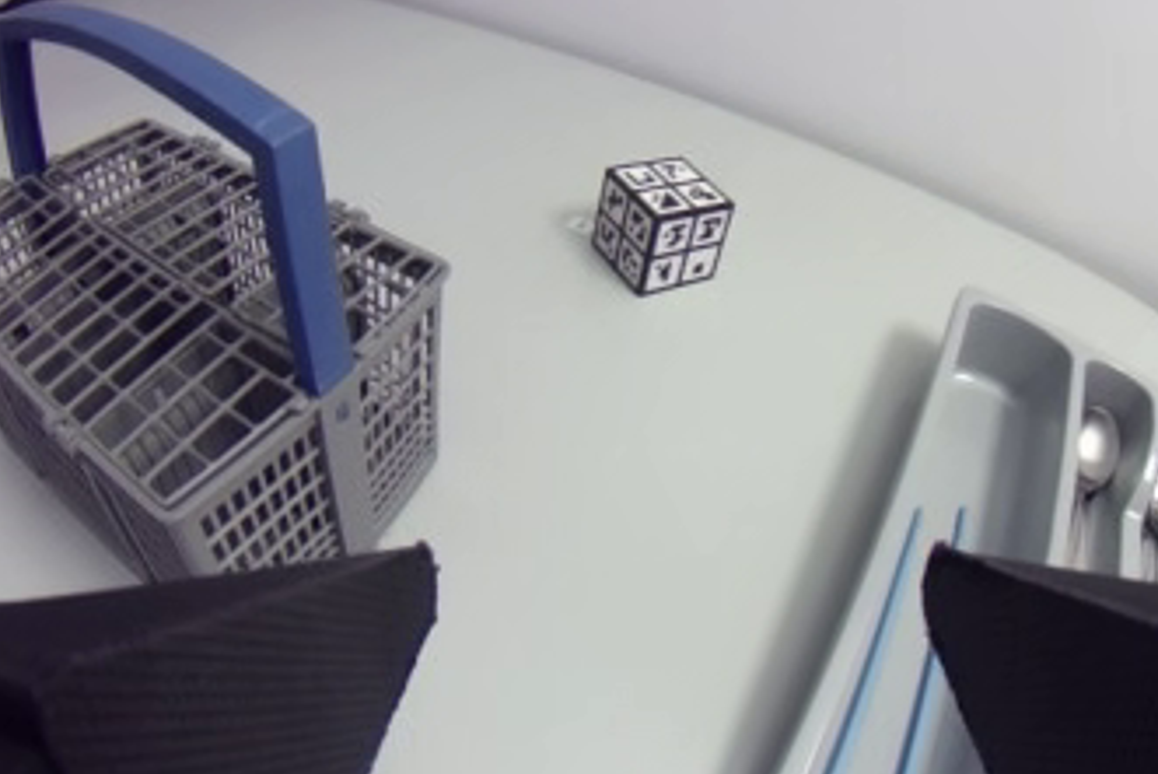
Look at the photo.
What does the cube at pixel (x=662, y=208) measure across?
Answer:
Close to 0.085 m.
